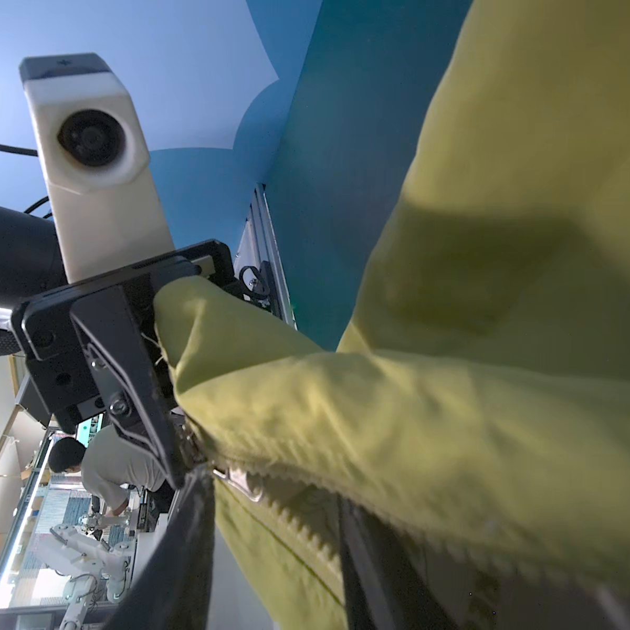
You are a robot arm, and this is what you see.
Figure out the three-component gripper-frame offset to the zip slider at column 236, row 478. (Unit: cm) Answer in JSON. Use signs: + is right and down and forward.
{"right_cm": -0.8, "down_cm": 0.0, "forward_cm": 0.4}
